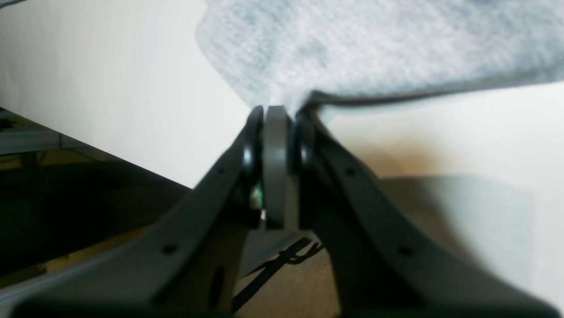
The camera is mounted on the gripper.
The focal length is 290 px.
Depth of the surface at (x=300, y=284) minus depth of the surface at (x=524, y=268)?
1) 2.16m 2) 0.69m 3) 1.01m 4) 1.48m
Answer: 3
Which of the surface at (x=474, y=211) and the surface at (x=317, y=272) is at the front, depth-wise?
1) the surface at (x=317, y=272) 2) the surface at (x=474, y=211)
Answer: 2
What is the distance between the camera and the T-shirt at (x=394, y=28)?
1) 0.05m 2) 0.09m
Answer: 2
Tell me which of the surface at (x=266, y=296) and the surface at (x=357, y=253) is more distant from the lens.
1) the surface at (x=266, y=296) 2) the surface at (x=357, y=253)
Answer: 1
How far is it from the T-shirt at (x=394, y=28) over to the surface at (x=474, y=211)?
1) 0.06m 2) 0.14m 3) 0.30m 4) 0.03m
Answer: 1
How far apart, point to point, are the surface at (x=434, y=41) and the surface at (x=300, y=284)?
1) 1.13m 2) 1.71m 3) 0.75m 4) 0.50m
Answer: 1
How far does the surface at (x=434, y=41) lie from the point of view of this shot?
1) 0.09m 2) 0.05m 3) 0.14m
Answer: 1
